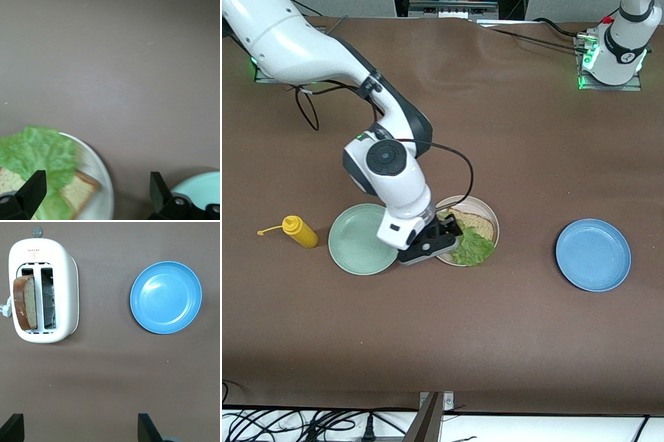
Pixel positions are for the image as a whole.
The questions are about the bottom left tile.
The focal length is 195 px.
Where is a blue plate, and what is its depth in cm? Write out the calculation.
Pixel: (166, 297)
Endpoints: (139, 324), (191, 271)
Size in the image = sqrt((191 - 139)^2 + (324 - 271)^2) = 74 px
Real size ≈ 19.7 cm
Distance = focal length * real size / size in the image = 195 * 19.7 / 74 = 51.9 cm
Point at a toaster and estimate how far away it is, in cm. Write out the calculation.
Pixel: (64, 287)
Endpoints: (41, 238), (46, 342)
Size in the image = sqrt((46 - 41)^2 + (342 - 238)^2) = 104 px
Real size ≈ 21.4 cm
Distance = focal length * real size / size in the image = 195 * 21.4 / 104 = 40.1 cm
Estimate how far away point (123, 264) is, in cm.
54.2
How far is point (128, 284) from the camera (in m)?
0.553
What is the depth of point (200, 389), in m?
0.610
